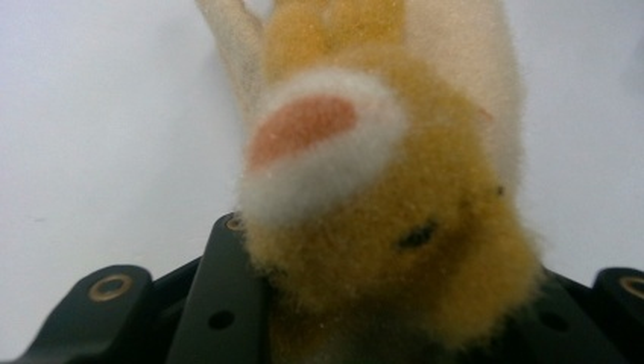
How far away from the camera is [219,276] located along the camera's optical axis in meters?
0.065

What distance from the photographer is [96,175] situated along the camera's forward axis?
12.7cm

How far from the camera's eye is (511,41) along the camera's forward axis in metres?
0.139

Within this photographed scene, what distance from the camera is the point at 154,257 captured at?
0.397 ft

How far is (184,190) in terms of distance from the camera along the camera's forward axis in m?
0.126

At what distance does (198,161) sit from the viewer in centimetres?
12.9

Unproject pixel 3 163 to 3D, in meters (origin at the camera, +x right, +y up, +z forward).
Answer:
(-0.124, 0.008, 0.128)

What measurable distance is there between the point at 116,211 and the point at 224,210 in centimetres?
4.1

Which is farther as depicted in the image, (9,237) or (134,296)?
(9,237)

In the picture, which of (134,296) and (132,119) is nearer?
(134,296)

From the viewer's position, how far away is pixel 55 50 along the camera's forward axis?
0.454 ft

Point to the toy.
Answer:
[380, 228]

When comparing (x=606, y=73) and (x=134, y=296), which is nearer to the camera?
(x=134, y=296)

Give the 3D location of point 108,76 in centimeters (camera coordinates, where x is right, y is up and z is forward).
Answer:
(-8.9, 4.4, 13.6)

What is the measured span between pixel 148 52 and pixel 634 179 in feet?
0.671

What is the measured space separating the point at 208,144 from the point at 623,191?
0.164m

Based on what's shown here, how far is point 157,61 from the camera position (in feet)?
0.451
